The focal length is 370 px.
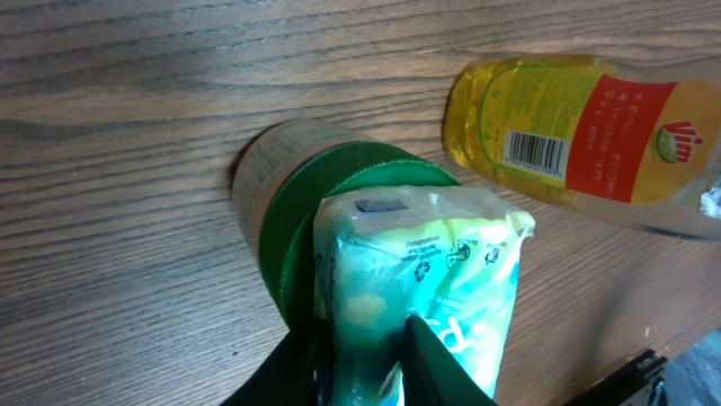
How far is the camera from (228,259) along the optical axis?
0.566 feet

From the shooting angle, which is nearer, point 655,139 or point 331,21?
point 655,139

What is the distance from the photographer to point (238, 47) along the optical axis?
5.76 inches

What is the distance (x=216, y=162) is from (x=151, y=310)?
0.241 ft

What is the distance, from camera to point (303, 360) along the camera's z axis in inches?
2.74

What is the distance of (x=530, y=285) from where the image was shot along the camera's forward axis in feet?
0.957

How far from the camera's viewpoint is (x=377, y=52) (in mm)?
173

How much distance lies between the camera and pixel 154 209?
15.1 cm

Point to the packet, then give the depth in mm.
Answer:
[434, 271], 85 mm

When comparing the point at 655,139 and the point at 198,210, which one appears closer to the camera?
the point at 655,139

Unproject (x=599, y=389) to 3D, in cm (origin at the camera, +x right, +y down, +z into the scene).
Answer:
(27.0, 21.0, 41.0)

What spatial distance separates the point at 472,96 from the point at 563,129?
55 mm

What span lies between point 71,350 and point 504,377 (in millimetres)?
310

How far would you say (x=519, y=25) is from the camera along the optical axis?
0.674 feet

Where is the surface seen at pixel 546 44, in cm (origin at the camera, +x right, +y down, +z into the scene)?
(11.2, -9.6, 21.9)

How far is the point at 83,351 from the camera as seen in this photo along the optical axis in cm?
15.6

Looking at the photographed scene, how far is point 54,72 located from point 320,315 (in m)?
0.124

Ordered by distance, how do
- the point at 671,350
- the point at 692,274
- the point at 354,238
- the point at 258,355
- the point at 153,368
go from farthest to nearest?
1. the point at 671,350
2. the point at 692,274
3. the point at 258,355
4. the point at 153,368
5. the point at 354,238
